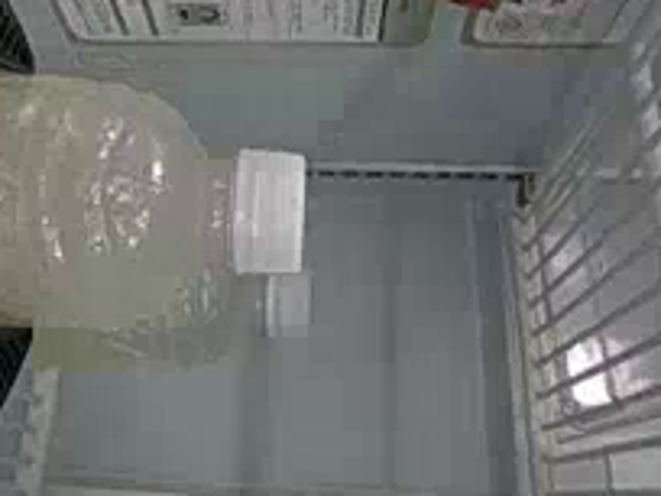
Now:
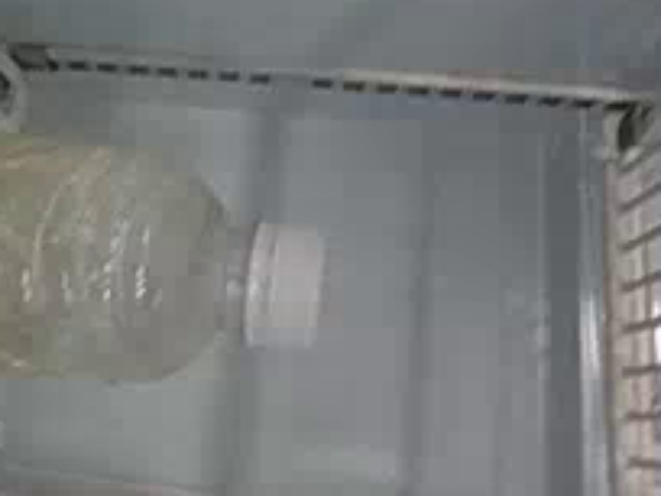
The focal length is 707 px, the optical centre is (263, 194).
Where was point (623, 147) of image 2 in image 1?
[521, 205]
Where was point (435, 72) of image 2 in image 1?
[387, 161]
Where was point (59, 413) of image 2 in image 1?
[125, 427]
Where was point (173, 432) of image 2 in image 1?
[211, 436]
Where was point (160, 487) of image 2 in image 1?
[204, 477]
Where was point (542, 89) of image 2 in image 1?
[462, 168]
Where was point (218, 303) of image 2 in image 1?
[247, 312]
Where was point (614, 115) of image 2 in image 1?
[512, 183]
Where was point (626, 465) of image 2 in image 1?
[538, 430]
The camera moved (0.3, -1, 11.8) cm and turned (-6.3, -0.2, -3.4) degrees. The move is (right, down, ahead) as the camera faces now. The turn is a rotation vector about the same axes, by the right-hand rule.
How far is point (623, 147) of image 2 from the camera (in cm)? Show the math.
Same point in image 1: (521, 205)
Lens distortion: small
Corrected for the turn = (521, 205) rotated by (6.3, 0.2, 3.4) degrees = (526, 143)
Disparity in x = 526 - 623 = -97 px
Pixels from centre = 526 - 263 = 263 px
Depth = (focal length * move right - pixels from centre * move ahead) / disparity = (707 * 0.3 - 263 * 11.8) / (-97) = (212.1 - 3103.4) / (-97) = -2891.3 / (-97) = 29.8 cm
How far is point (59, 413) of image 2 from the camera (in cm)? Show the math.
Same point in image 1: (125, 427)
Lens distortion: small
Corrected for the turn = (125, 427) rotated by (6.3, 0.2, 3.4) degrees = (121, 335)
Disparity in y = 335 - 413 = -78 px
Pixels from centre = 335 - 194 = 141 px
Depth = (focal length * move down - pixels from centre * move ahead) / disparity = (707 * (-1) - 141 * 11.8) / (-78) = (-707 - 1663.8) / (-78) = -2370.8 / (-78) = 30.4 cm
